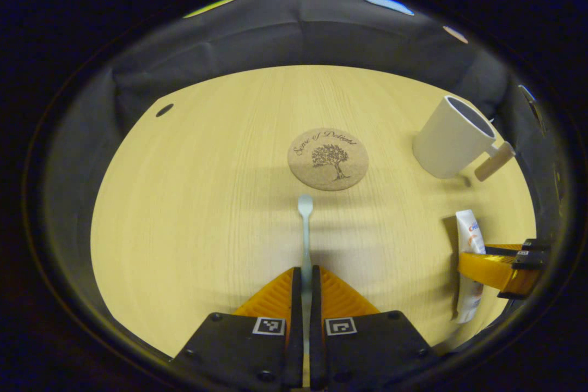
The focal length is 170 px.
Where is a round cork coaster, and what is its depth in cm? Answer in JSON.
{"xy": [326, 154], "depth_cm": 19.4}
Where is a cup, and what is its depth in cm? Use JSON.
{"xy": [438, 155], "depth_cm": 16.0}
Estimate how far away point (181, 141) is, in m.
0.220
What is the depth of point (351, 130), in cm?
21.3
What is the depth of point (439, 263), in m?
0.147
